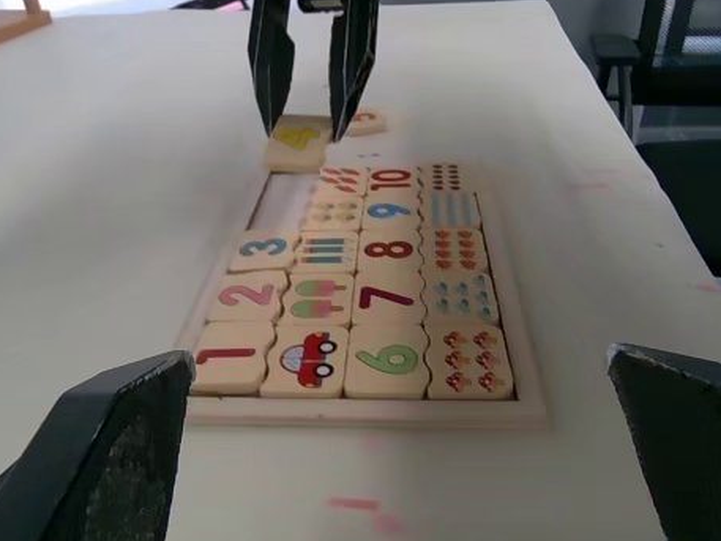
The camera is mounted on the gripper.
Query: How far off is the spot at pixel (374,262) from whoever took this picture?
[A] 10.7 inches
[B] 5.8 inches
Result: A
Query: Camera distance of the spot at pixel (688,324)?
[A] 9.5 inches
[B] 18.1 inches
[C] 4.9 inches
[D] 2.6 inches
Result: A
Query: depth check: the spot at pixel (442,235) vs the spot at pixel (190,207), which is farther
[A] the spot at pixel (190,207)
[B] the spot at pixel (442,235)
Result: A
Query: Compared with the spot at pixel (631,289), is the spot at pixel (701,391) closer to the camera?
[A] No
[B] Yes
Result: B
